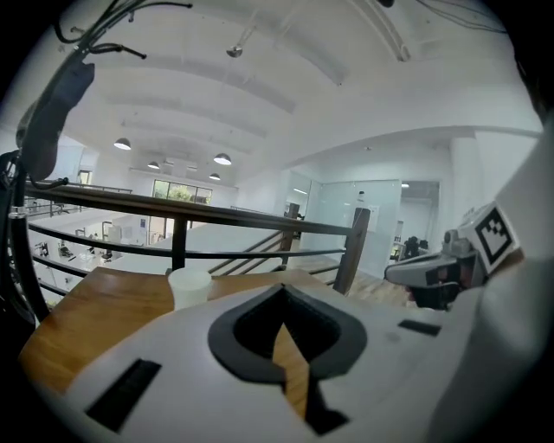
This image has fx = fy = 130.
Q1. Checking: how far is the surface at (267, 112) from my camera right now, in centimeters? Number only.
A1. 288.8

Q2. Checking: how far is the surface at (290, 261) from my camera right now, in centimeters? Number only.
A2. 303.8

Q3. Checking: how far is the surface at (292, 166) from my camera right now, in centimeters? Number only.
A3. 293.2

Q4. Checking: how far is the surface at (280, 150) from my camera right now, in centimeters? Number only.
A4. 305.7

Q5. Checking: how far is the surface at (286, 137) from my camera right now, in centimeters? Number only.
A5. 289.7

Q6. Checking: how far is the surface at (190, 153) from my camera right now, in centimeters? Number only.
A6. 457.2

